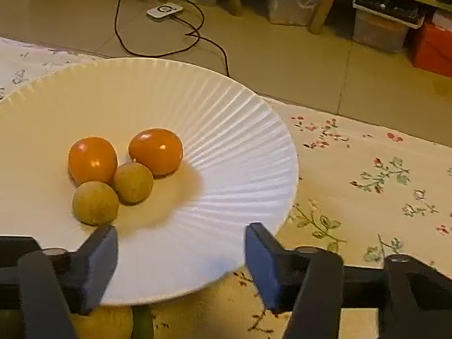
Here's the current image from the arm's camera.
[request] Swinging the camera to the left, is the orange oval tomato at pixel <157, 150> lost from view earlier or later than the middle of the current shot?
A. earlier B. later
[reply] B.
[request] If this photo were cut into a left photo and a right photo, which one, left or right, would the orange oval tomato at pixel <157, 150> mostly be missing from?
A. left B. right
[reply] B.
